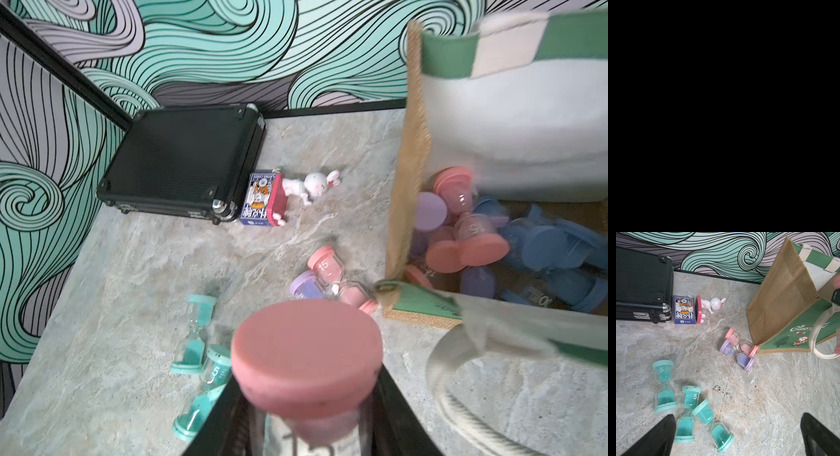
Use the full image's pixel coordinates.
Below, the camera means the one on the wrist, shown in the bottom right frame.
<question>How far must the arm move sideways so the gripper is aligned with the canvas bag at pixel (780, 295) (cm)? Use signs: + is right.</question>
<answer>11.0</answer>
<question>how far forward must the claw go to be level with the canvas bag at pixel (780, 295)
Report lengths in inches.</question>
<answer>11.0</answer>
